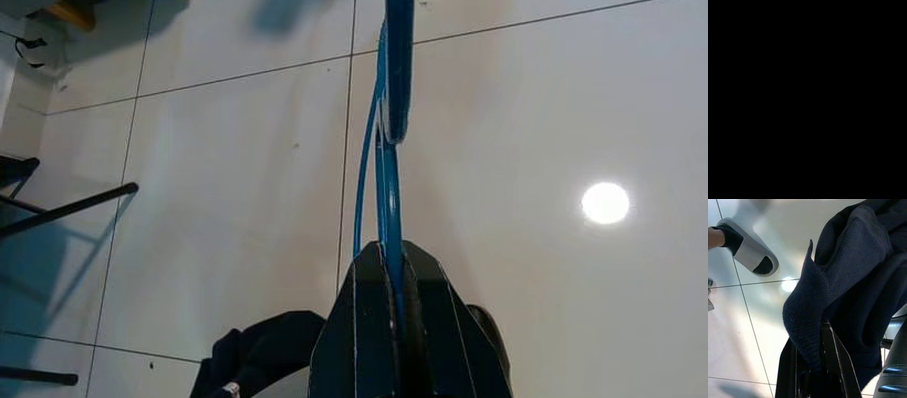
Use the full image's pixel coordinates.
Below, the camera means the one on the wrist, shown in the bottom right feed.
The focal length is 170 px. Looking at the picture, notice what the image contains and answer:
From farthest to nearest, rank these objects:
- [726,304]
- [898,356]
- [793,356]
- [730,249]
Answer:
[726,304] → [730,249] → [898,356] → [793,356]

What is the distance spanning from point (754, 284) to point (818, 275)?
68.7cm

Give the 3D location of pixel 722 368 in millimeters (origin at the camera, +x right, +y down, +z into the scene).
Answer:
(-516, 426, 980)

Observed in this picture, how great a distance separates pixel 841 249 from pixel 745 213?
2.006 ft

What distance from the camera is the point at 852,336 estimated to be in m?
0.118

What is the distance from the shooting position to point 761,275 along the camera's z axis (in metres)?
0.661

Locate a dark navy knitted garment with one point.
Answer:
[862,269]

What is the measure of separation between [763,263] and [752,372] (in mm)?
651

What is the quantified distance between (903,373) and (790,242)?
1.765 ft

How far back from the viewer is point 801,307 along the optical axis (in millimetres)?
74

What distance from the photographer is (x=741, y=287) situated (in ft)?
2.447

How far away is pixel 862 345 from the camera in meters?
0.118

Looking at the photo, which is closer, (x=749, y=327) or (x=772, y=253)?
(x=772, y=253)

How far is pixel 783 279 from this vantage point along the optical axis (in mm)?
679

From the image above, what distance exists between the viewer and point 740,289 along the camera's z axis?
2.467 ft

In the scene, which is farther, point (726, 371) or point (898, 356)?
point (726, 371)

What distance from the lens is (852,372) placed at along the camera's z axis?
0.225 ft

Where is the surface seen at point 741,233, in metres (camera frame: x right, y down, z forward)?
(-0.236, -0.233, 0.584)
